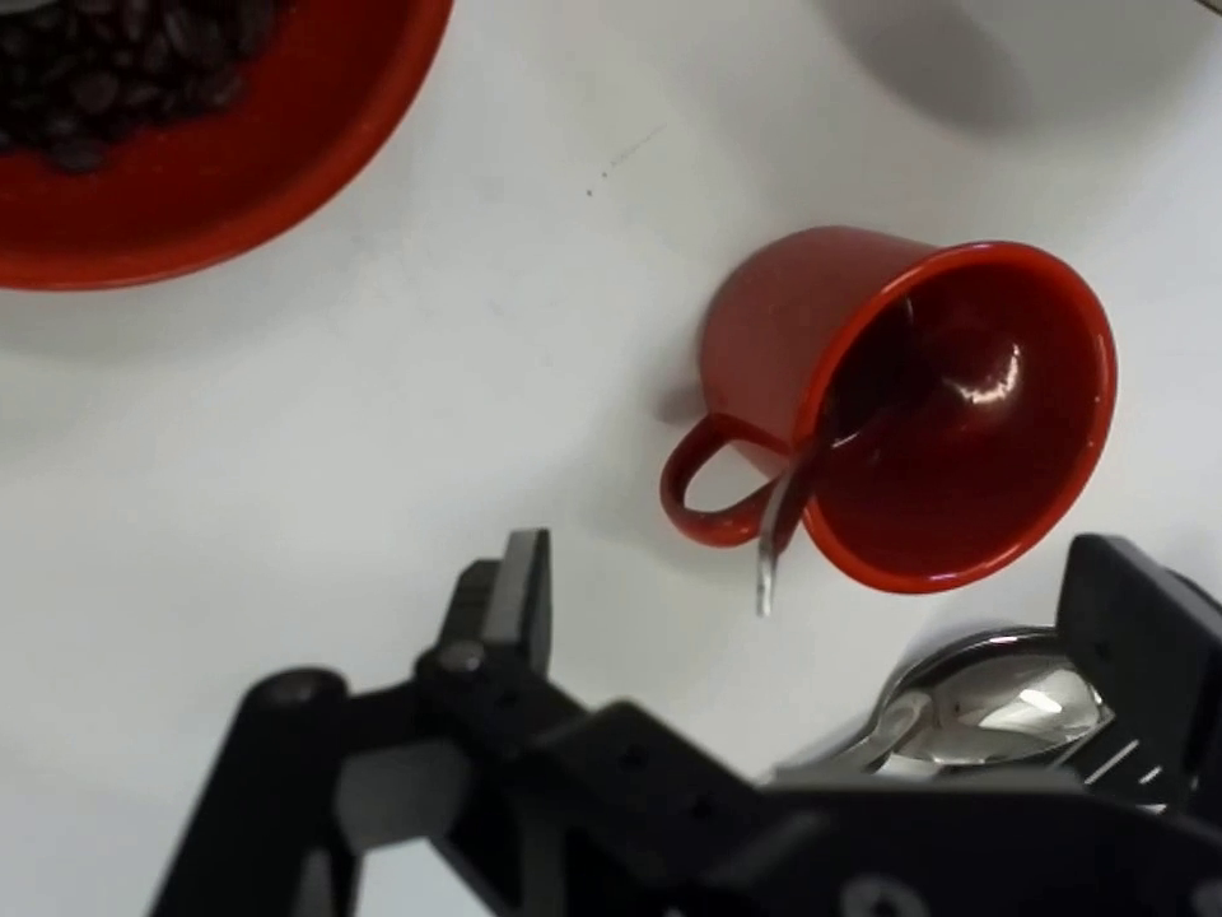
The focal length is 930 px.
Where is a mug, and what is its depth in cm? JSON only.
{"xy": [906, 358], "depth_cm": 28.4}
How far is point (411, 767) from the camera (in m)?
0.112
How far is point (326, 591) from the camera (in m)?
0.289
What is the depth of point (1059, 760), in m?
0.373
